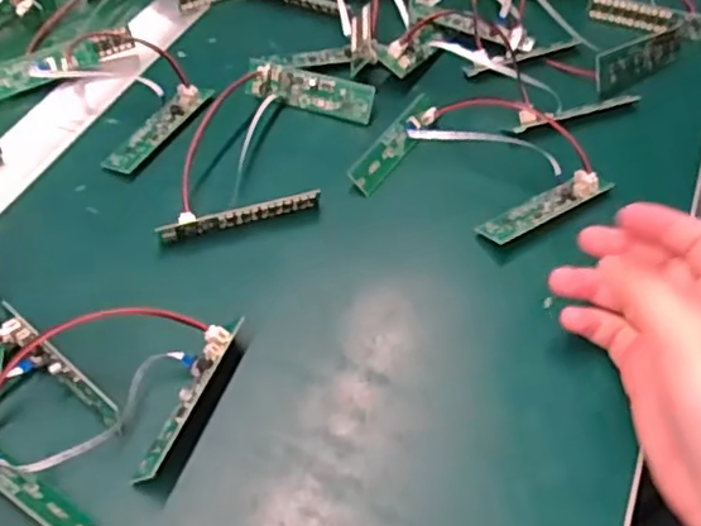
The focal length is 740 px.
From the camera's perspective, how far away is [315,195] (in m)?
0.410

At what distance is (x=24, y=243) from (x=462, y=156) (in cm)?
25.0

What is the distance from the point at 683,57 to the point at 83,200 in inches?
15.68

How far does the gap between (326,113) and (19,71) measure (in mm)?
204

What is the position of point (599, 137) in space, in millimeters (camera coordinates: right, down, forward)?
(153, -77, 451)

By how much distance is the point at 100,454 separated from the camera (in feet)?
1.073

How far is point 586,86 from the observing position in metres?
0.475

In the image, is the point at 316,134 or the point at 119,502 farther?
the point at 316,134

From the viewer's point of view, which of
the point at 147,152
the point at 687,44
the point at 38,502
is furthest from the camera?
the point at 687,44

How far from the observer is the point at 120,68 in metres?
0.511

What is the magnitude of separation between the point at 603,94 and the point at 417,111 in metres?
0.125

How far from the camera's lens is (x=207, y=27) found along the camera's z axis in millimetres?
535

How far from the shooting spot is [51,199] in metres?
0.423

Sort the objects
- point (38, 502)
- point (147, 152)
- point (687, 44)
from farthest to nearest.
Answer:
1. point (687, 44)
2. point (147, 152)
3. point (38, 502)

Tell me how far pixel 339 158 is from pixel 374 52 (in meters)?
0.081

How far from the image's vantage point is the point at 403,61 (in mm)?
472

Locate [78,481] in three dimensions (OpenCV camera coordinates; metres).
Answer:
(-0.115, 0.093, 0.318)

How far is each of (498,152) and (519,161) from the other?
0.049 ft

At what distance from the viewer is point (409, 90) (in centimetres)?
48.2

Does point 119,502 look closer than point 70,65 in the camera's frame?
Yes

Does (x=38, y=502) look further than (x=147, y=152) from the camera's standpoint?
No

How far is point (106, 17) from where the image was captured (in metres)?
0.560

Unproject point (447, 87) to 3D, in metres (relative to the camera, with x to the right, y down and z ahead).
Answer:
(0.064, -0.115, 0.483)
